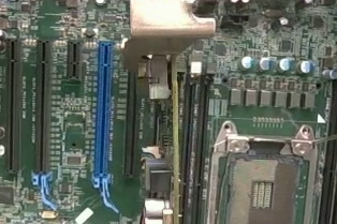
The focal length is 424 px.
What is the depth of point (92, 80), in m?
0.289
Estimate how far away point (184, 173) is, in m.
0.297
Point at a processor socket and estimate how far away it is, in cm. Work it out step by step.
Location: (259, 195)
Edge pixels: (208, 191), (312, 197)
Apparent size = sqrt((312 - 208)^2 + (197 - 191)^2) = 104 px
Actual size ≈ 7.7 cm
Depth = focal length * actual size / apparent size = 424 * 7.7 / 104 = 31.4 cm
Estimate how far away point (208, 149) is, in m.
0.298
